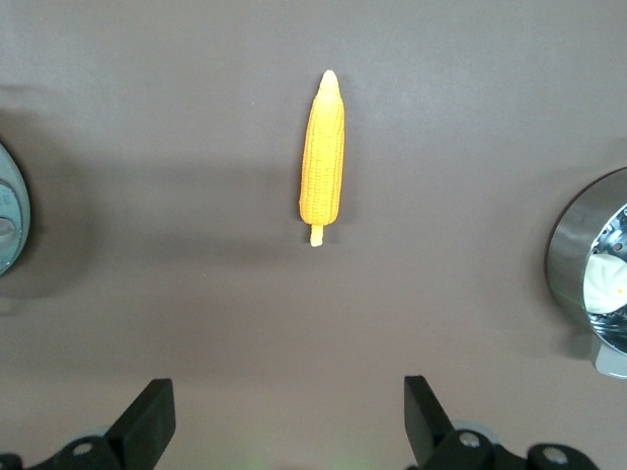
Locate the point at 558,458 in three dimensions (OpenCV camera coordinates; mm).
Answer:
(59, 54, 92)

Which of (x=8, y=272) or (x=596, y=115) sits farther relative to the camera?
(x=8, y=272)

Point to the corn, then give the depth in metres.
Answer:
[322,148], 0.454 metres

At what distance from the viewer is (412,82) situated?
0.467 metres

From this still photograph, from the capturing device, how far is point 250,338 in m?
0.567

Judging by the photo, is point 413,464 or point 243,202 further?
point 413,464

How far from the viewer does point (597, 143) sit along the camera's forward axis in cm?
47.7

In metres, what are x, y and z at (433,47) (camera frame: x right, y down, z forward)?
(0.139, -0.219, 0.456)

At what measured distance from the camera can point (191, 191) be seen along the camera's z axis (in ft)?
1.683

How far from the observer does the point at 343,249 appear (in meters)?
0.526

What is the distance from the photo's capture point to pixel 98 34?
1.531 ft

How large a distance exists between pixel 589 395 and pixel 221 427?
0.561 meters

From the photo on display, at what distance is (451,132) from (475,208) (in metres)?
0.103

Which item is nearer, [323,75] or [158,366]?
[323,75]

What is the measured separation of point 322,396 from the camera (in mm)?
589

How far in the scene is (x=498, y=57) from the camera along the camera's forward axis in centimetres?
45.6

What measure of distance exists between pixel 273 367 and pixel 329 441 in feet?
0.517

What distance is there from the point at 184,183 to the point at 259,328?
22.6cm
